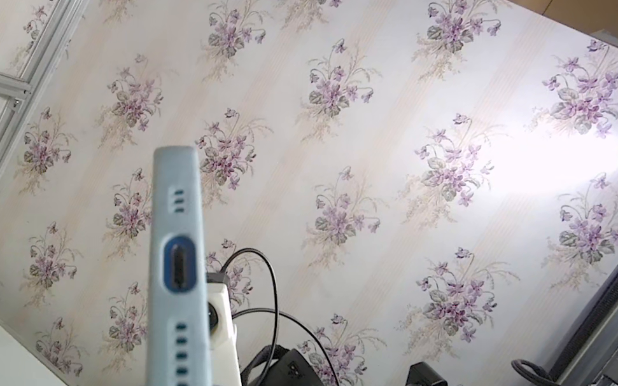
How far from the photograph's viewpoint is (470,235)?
83.0cm

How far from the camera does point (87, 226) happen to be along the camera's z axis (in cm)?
79.5

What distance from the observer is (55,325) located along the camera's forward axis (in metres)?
0.80

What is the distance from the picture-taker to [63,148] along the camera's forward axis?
0.78 m

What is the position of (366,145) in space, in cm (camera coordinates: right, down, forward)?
(9.1, -8.1, 82.0)

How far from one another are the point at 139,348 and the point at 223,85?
1.678 ft

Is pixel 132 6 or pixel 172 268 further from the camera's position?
pixel 132 6

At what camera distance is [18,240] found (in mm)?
784

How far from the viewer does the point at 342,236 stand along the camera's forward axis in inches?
32.46

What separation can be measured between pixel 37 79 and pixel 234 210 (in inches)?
18.62

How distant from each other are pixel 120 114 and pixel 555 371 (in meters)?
0.83

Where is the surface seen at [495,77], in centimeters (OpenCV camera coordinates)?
(28.9, -18.3, 82.2)

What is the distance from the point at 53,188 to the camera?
785 millimetres

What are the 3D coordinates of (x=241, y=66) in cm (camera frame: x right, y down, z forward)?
(-12.9, -22.5, 80.3)

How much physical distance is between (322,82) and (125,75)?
0.38m

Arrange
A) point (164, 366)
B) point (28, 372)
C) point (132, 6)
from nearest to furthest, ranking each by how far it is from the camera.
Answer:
point (164, 366), point (28, 372), point (132, 6)

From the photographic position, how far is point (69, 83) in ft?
2.55

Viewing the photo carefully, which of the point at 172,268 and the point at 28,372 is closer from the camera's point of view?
the point at 172,268

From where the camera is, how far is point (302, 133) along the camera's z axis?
2.672 feet

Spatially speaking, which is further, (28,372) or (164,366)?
(28,372)

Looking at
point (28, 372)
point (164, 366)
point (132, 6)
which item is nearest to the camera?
point (164, 366)

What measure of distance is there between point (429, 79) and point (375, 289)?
35.0 centimetres

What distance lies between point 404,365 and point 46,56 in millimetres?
860
